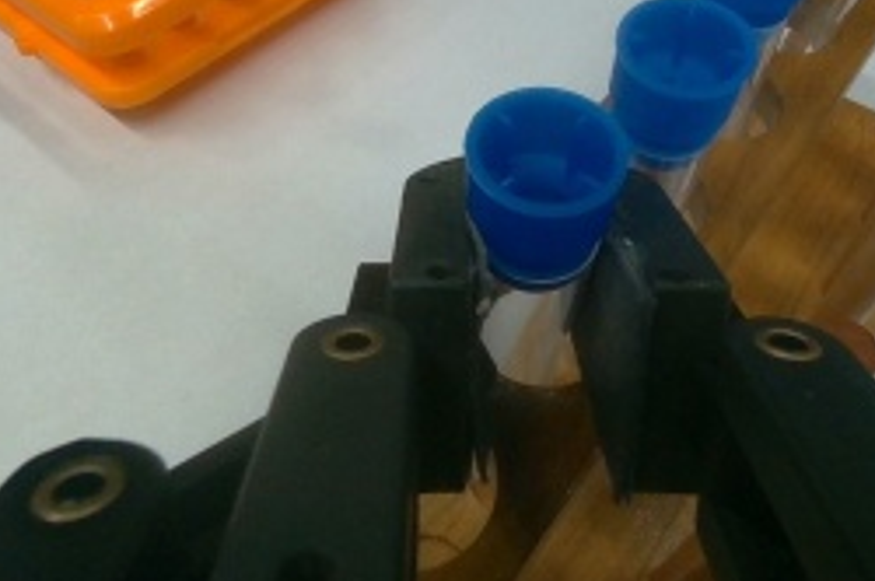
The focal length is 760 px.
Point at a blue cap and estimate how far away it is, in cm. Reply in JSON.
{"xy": [547, 141], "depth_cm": 8.6}
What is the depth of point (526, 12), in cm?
29.8
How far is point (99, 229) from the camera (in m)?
0.231
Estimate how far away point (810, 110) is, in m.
0.140
